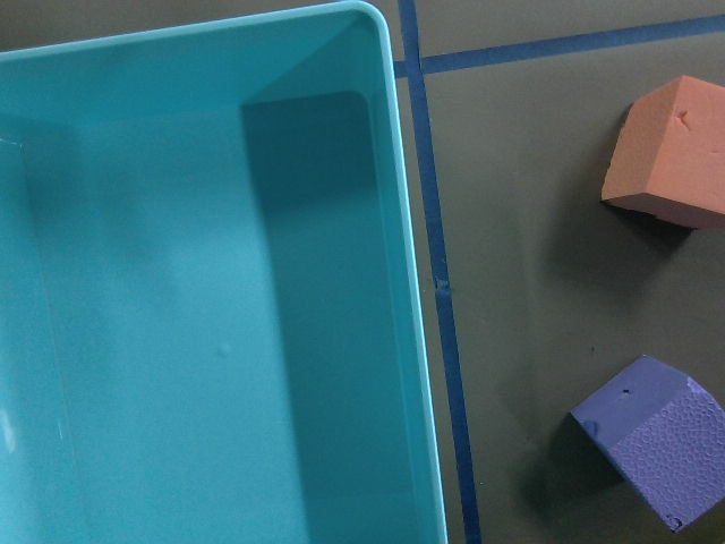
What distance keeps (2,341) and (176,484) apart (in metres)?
0.138

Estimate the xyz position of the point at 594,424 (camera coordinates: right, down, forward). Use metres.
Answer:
(0.137, 0.088, 0.311)

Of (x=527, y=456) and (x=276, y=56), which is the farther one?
(x=527, y=456)

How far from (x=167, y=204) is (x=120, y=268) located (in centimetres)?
5.1

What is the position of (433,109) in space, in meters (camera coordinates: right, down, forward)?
(0.043, -0.101, 0.322)

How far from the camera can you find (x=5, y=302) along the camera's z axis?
12.26 inches

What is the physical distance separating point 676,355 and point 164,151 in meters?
0.345

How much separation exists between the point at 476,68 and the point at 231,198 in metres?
0.169

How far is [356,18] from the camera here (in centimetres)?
22.5

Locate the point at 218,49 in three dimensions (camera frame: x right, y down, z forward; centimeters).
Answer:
(-6.6, -10.3, 24.0)

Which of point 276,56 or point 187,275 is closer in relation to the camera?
point 276,56

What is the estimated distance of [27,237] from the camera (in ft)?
1.080

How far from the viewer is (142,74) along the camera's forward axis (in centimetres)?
25.8

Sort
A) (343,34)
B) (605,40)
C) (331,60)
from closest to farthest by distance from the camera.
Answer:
(343,34) → (331,60) → (605,40)

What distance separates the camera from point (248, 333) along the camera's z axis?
33.6 cm

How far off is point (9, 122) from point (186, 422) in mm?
208

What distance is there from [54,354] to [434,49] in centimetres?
30.7

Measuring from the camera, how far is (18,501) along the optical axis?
0.310 meters

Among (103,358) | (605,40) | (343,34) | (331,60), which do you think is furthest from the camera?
(103,358)

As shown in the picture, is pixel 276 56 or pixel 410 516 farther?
pixel 410 516

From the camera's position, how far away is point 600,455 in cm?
33.8

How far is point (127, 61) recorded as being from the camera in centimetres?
24.0

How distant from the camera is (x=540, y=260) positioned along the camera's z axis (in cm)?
32.8
